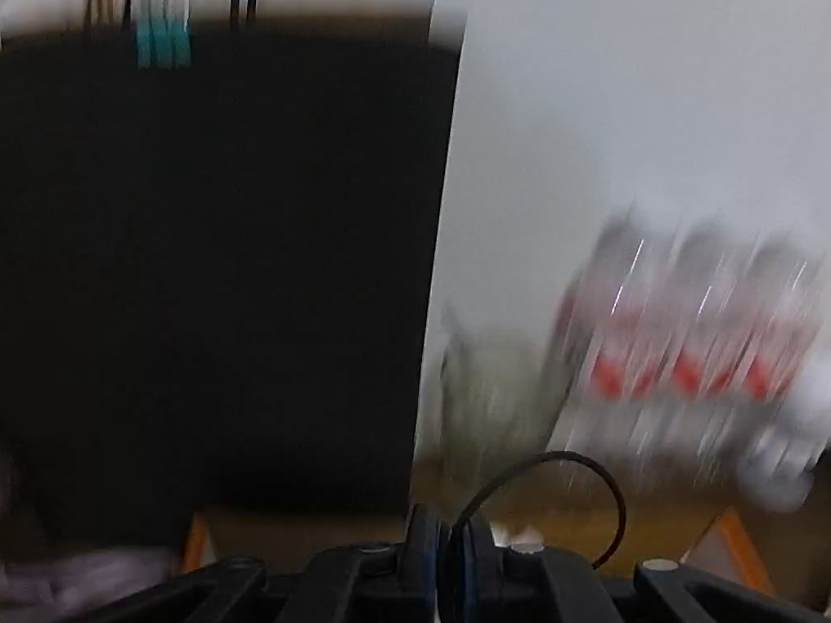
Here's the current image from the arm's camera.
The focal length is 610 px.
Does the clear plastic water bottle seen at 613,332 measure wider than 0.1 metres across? No
